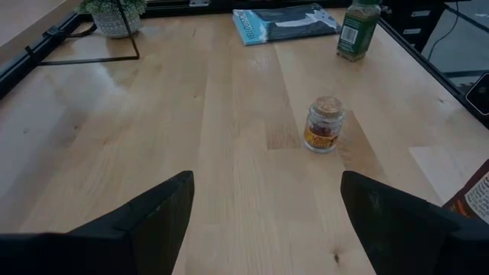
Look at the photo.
versus the small cork-topped jar located at [323, 124], is the green-topped jar located at [357, 28] farther or closer in camera depth?
farther

Quick one: is the gripper right or left of the small cork-topped jar located at [323, 124] in the frame?
left

To widen the gripper's gap from the green-topped jar located at [357, 28], is a move to the left or to the right needed?
left

Should the gripper go up or down in the frame to retreat from the green-topped jar located at [357, 28]?
down

Where is the green-topped jar located at [357, 28] vertically in the frame compared to the small cork-topped jar located at [323, 124], up or down?
up

